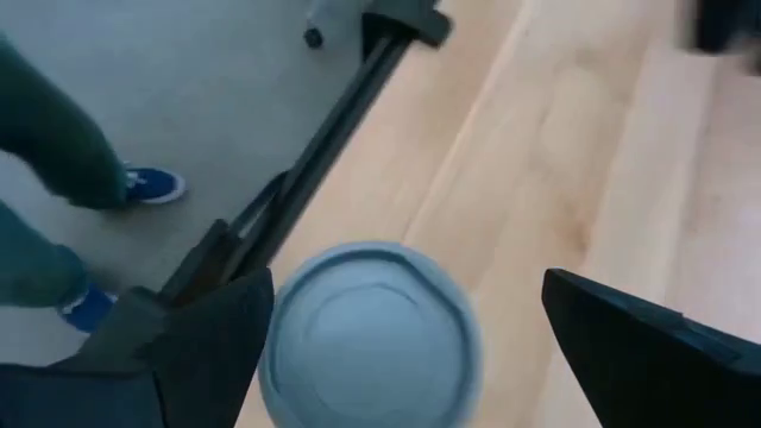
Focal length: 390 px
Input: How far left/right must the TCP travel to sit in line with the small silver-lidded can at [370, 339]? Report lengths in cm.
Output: 1.3 centimetres left
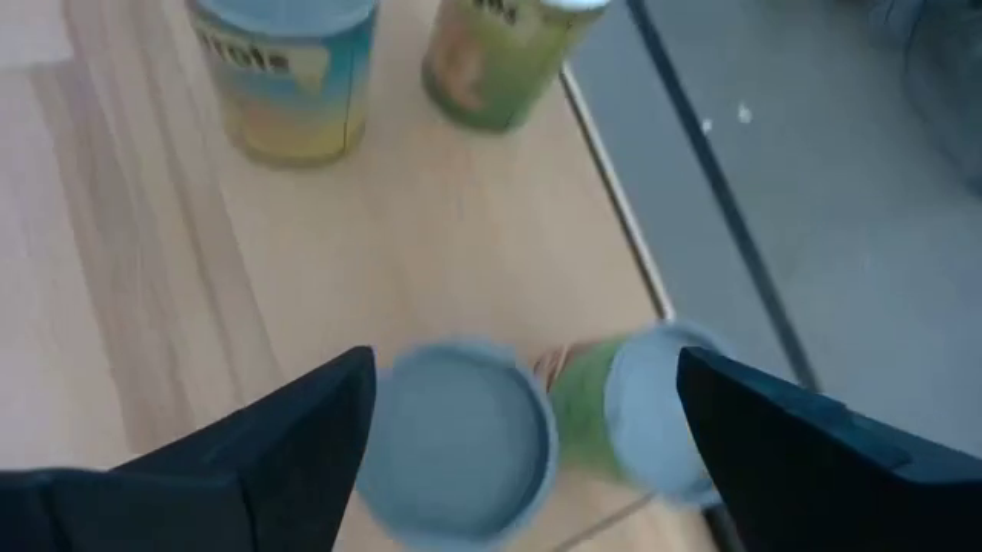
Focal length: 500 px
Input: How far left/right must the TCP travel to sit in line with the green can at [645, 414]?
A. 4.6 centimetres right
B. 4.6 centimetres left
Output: A
